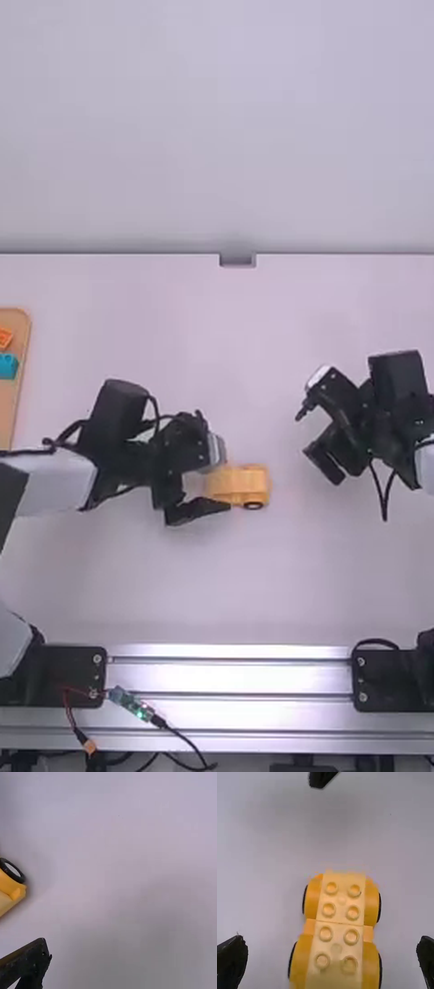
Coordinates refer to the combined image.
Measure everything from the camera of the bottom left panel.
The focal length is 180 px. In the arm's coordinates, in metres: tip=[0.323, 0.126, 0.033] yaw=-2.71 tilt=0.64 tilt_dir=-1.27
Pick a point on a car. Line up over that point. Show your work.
Car: at (4, 882)
Spot straight below the gripper: (127, 933)
Error right in the image ≈ -0.095 m
Error up in the image ≈ 0.043 m
Image right, in the arm's axes = (cos(yaw), sin(yaw)) = (cos(-2.71), sin(-2.71)) = (-0.908, -0.418)
Image up, in the arm's axes = (-sin(yaw), cos(yaw)) = (0.418, -0.908)
Move = error right · image right + error up · image up = -0.095 · (-0.908, -0.418) + 0.043 · (0.418, -0.908) = (0.104, 0.001) m
Goal = tip + move = (0.323, 0.126) + (0.104, 0.001) = (0.427, 0.127) m
Length of the move = √(0.104² + 0.001²) = 0.104 m
Already lined up (within 0.02 m)? 0.104 ≥ 0.02, so no
